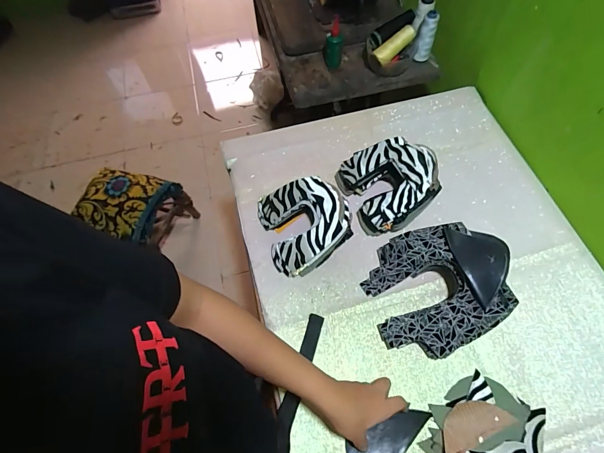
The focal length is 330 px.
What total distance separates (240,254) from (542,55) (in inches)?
45.56

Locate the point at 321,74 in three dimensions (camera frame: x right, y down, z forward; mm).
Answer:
(50, -386, 853)

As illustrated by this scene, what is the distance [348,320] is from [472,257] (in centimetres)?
22.2

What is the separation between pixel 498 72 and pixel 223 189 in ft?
3.915

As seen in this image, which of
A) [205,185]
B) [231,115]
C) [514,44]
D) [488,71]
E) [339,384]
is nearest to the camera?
[339,384]

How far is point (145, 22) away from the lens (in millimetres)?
2175

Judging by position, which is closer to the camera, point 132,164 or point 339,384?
point 339,384

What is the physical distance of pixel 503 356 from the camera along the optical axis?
53.0cm

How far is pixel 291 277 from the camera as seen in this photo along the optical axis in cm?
60.3

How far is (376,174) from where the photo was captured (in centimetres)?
65.4

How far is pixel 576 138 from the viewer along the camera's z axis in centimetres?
59.3

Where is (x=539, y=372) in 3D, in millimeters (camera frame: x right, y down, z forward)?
(365, 224, 515)

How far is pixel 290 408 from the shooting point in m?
0.504

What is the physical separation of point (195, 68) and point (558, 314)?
216.7 centimetres

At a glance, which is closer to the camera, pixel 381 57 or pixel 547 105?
pixel 547 105

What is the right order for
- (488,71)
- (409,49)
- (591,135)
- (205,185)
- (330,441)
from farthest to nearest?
(205,185) > (409,49) > (488,71) > (591,135) > (330,441)

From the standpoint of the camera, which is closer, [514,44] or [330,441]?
[330,441]

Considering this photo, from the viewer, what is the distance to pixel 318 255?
0.580 meters

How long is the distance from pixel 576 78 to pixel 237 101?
1.621 m

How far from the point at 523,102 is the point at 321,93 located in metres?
0.435

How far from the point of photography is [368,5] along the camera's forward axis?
2.972 ft

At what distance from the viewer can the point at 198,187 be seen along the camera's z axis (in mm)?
1615

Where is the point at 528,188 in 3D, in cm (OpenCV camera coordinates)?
(46.0, -7.8, 68.1)
